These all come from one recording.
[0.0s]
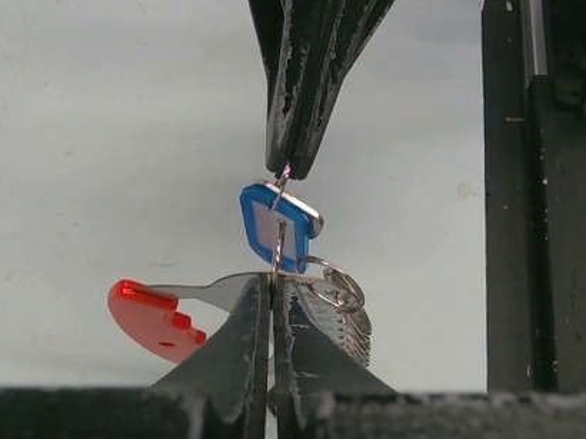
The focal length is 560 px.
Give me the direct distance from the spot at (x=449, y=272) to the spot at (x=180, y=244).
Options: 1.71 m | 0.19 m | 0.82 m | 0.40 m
0.19 m
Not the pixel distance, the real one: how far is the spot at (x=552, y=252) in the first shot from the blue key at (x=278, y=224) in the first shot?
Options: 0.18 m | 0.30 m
0.30 m
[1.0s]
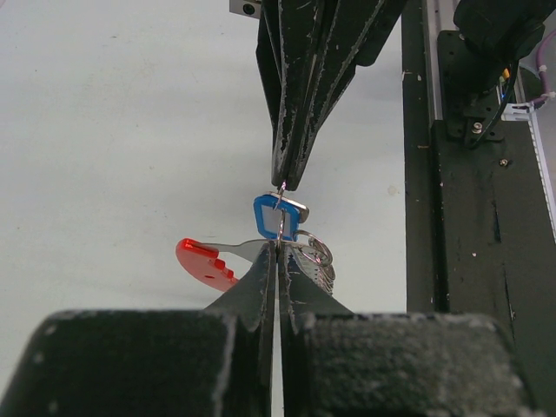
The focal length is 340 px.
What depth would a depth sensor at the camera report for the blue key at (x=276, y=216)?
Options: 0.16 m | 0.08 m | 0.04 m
0.16 m
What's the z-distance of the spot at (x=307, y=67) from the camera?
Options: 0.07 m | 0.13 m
0.13 m
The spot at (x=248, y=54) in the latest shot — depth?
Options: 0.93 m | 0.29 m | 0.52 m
0.52 m
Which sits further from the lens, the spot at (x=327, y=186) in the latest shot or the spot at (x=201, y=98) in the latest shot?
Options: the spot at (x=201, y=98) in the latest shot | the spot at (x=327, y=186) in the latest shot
the spot at (x=201, y=98) in the latest shot
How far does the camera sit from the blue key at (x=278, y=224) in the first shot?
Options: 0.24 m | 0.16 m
0.16 m
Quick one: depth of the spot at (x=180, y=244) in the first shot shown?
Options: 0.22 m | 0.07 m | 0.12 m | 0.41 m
0.41 m
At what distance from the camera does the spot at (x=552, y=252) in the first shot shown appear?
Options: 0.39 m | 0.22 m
0.39 m
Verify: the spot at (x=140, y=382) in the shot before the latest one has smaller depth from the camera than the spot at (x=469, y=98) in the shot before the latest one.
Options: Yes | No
Yes
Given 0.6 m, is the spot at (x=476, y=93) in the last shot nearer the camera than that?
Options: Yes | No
Yes
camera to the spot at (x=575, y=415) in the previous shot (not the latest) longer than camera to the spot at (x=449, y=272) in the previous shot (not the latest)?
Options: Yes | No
No
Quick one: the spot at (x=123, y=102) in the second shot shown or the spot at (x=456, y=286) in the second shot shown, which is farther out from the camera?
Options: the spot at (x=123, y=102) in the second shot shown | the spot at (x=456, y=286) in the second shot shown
the spot at (x=123, y=102) in the second shot shown
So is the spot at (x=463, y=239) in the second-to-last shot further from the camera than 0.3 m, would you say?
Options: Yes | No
Yes
